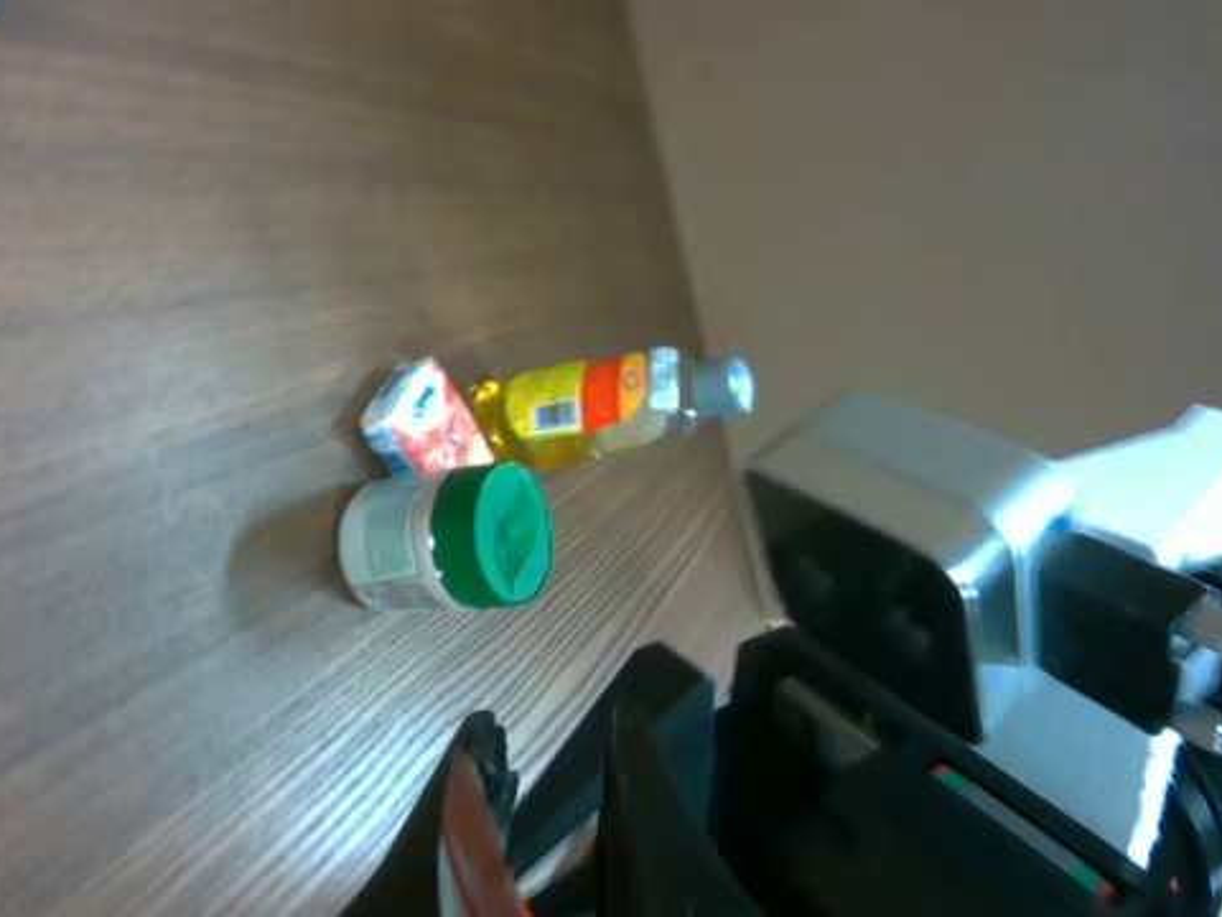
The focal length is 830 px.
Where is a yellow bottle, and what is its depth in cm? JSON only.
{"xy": [586, 408], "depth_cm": 46.3}
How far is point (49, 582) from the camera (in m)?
0.275
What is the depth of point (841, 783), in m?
0.144
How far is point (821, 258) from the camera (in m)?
0.806
